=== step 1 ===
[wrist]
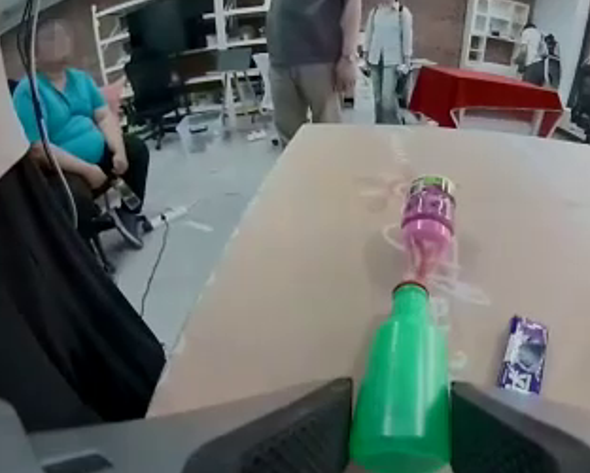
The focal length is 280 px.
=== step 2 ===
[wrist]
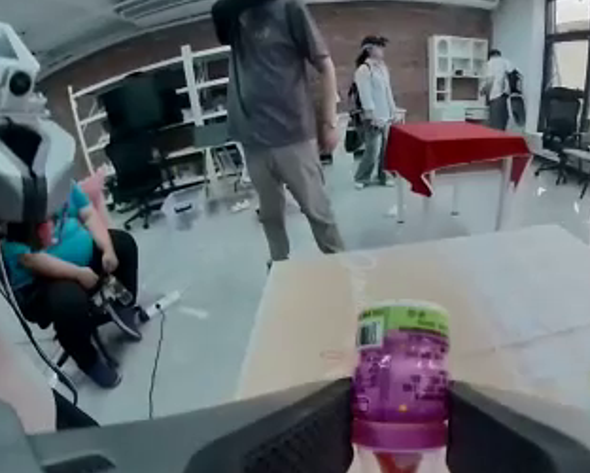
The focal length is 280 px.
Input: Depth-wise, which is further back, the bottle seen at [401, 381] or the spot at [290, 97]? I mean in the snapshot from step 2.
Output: The spot at [290, 97]
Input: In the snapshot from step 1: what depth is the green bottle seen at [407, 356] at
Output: 3.9in
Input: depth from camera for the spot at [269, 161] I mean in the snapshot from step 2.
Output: 52.6in
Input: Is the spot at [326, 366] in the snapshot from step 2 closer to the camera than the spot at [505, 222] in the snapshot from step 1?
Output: Nope
